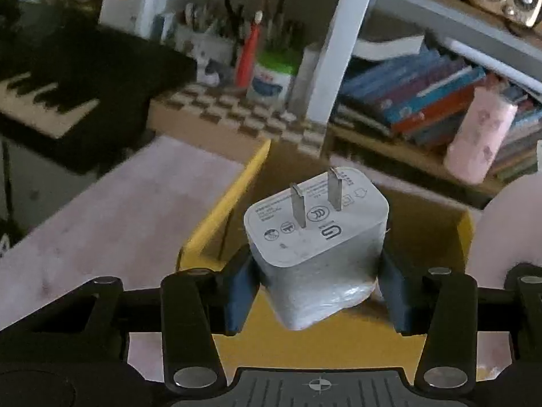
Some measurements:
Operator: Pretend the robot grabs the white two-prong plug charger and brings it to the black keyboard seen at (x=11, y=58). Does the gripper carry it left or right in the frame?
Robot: left
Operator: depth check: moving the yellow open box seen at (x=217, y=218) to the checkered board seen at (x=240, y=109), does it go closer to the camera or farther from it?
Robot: farther
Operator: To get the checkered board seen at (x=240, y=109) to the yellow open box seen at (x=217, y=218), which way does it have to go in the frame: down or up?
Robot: down
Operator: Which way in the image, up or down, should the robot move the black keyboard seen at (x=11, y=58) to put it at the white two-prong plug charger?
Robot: down
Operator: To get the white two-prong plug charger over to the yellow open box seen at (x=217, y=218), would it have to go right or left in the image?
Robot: left
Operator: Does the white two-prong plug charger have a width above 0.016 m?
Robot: yes
